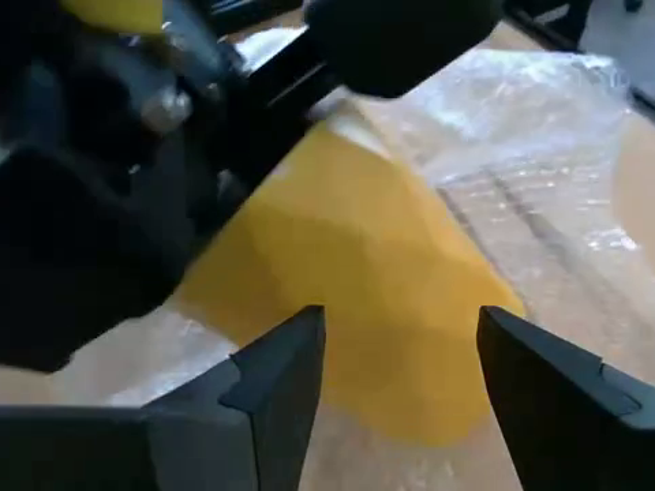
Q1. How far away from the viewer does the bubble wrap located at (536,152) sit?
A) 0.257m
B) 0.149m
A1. A

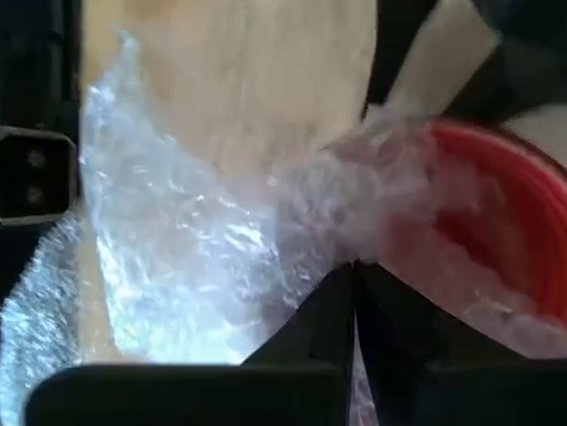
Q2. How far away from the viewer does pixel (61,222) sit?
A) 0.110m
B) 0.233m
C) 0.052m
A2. B

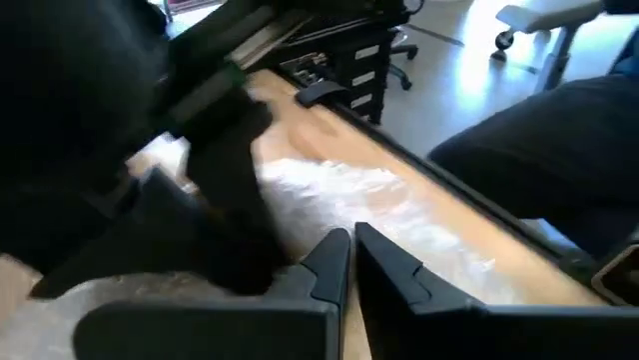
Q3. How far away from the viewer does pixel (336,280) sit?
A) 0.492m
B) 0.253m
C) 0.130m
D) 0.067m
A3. D

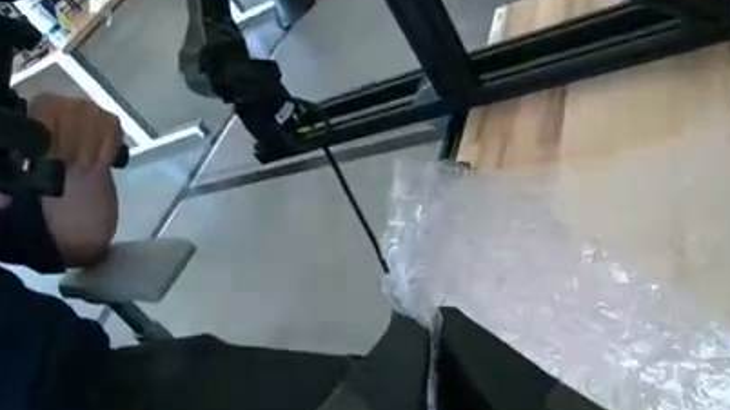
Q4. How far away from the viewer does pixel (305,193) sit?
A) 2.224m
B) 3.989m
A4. A

